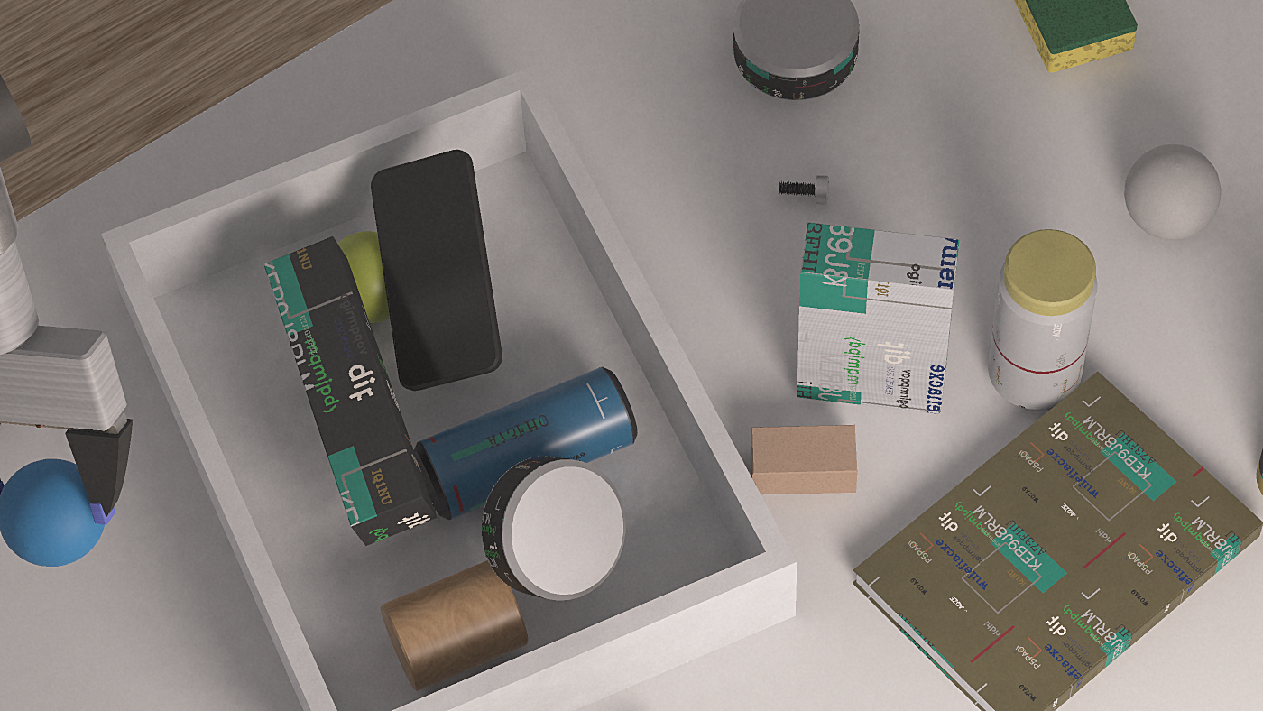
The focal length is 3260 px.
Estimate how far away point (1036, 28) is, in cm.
221.2
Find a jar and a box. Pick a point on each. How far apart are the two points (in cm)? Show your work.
Jar: pixel (1042, 318), depth ≈ 198.8 cm
Box: pixel (349, 392), depth ≈ 201.0 cm
Gap across the image ≈ 42.6 cm
Depth gap = 201.0 − 198.8 = 2.2 cm
Total distance = √(gap across the image² + depth gap²) = √(42.6² + 2.2²) = 42.7 cm
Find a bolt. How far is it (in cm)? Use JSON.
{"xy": [808, 189], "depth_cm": 216.1}
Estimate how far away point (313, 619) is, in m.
2.026
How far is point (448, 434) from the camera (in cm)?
203.2
